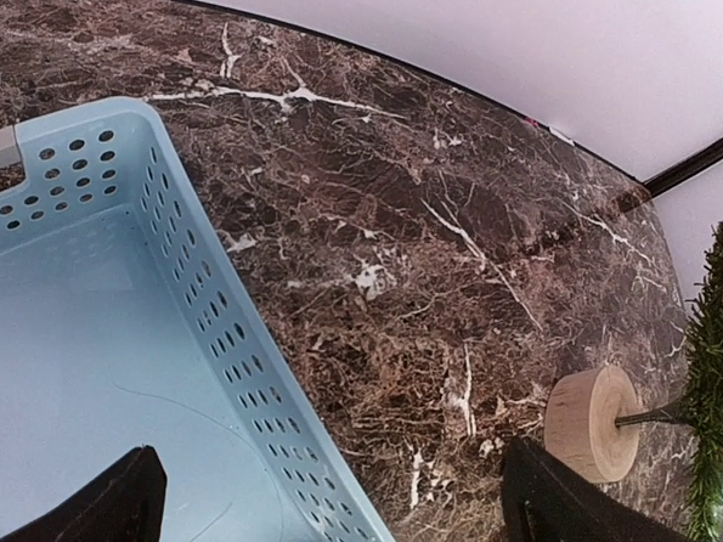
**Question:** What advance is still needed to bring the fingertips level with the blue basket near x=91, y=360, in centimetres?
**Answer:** 9.0 centimetres.

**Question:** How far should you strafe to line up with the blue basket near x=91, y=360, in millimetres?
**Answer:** Left by 126 millimetres.

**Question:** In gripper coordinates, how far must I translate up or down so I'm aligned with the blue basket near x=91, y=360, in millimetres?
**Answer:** Down by 44 millimetres.

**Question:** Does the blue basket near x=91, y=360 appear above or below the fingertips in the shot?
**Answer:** Above.

